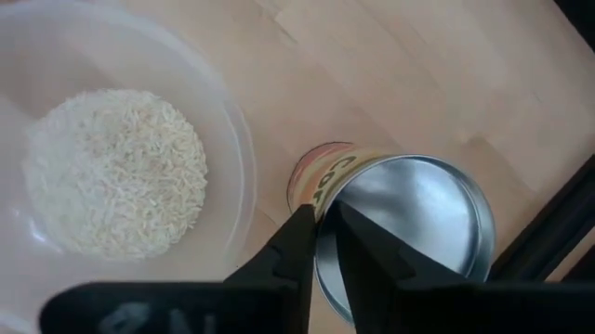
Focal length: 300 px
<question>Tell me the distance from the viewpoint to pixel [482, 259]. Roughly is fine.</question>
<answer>The camera is 11 centimetres from pixel [482, 259].</answer>
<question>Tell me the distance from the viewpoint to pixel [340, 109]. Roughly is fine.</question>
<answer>The camera is 19 centimetres from pixel [340, 109].</answer>
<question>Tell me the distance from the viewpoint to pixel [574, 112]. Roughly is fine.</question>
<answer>The camera is 22 centimetres from pixel [574, 112].</answer>
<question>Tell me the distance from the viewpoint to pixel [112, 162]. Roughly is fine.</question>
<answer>The camera is 17 centimetres from pixel [112, 162].</answer>
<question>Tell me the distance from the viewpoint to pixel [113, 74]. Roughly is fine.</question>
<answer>The camera is 17 centimetres from pixel [113, 74].</answer>
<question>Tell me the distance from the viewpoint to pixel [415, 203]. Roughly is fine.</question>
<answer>The camera is 11 centimetres from pixel [415, 203].</answer>
